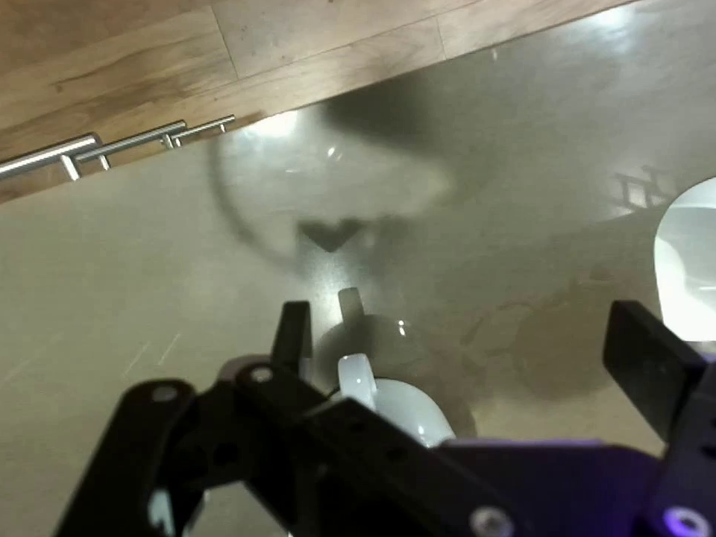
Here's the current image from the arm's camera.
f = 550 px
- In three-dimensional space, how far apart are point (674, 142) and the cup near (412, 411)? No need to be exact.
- About 19cm
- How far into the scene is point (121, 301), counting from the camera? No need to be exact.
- About 28cm
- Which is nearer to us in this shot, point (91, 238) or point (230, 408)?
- Point (230, 408)
